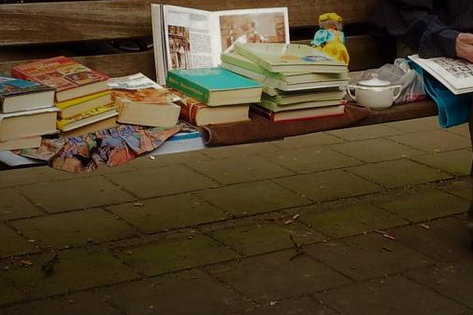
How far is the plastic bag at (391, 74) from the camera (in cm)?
427.0
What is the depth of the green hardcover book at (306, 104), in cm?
384.4
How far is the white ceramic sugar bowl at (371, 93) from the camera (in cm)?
410.9
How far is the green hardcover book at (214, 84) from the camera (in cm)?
376.4
